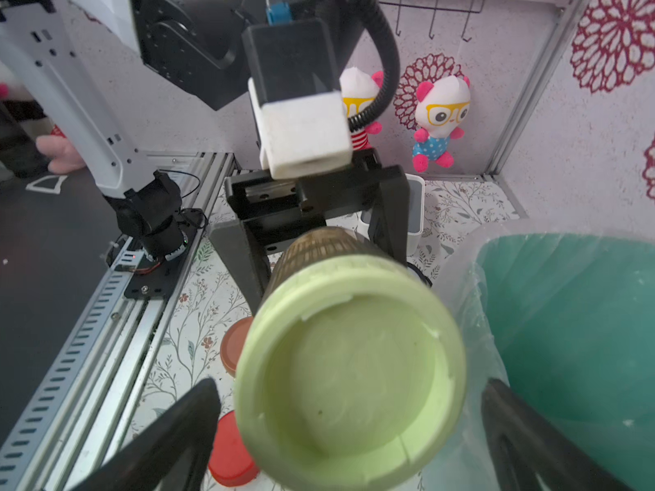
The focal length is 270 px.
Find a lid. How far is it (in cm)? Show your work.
Location: (353, 382)
Edges: (249, 329), (457, 420)
Apparent size = sqrt((457 - 249)**2 + (420 - 329)**2) = 227 px
Physical size ~ 6.9 cm
Distance from the camera = focal length * physical size / apparent size = 270 * 6.9 / 227 = 8.2 cm
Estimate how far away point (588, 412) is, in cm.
28.3
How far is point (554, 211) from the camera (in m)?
0.612
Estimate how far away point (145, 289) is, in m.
0.453
